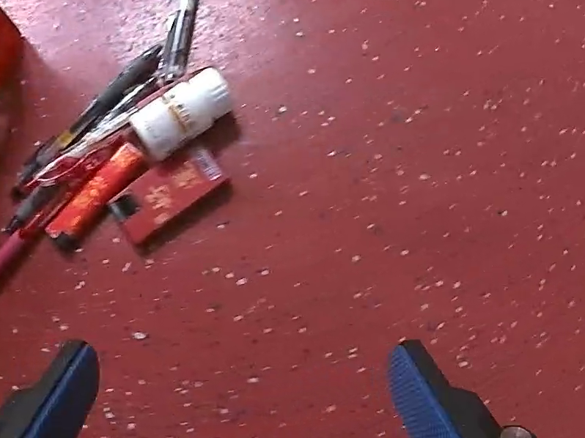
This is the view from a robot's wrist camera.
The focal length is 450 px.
If every pixel's x were replaced by width minus x, which side would the white bottle @ x=180, y=111 land on, right or left? Format: JSON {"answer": "right"}
Would the red packet @ x=174, y=196 have a bigger row number than the white bottle @ x=180, y=111 in an image array where row 0 is the top? Format: JSON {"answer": "yes"}
